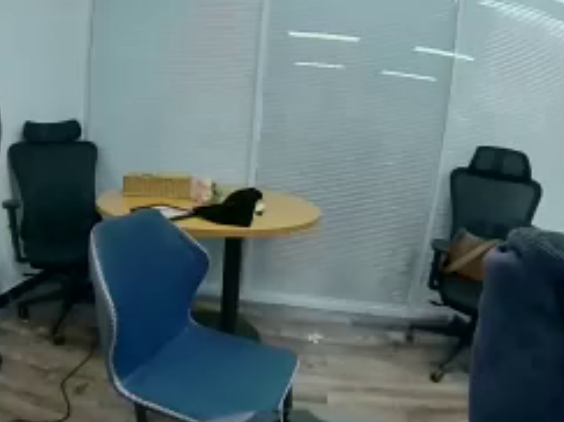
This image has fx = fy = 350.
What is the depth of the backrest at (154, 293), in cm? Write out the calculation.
Actual size ≈ 37.7 cm
Edges: (141, 211), (162, 344)
Apparent size = √((162 - 141)² + (344 - 211)²) = 135 px
Depth = focal length · actual size / apparent size = 350 · 37.7 / 135 = 97.7 cm
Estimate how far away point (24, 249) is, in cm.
154.9
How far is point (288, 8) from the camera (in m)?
1.704
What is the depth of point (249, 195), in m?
1.319
